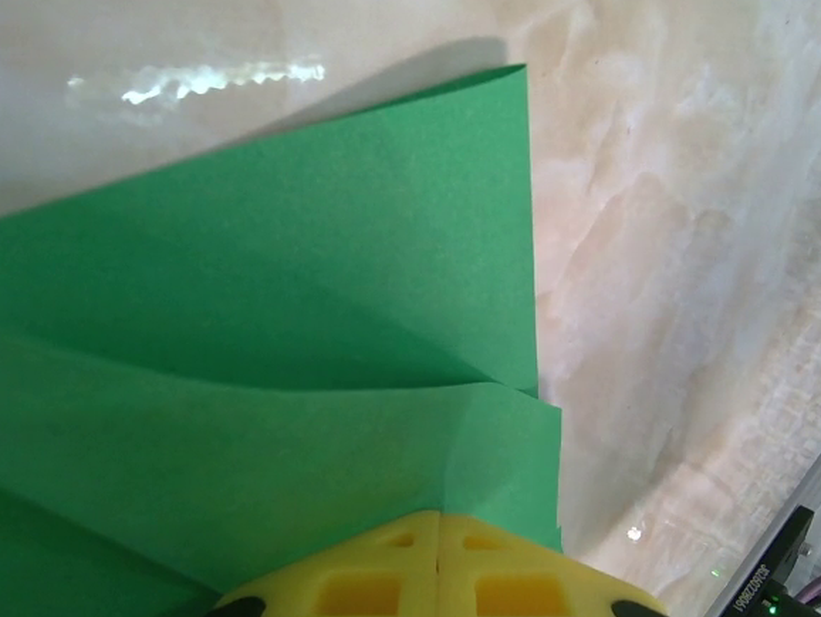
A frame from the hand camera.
| fingertip-to-green sheet at (x=263, y=346) displacement | left by 0.7 in; up by 1.8 in; back by 0.6 in |
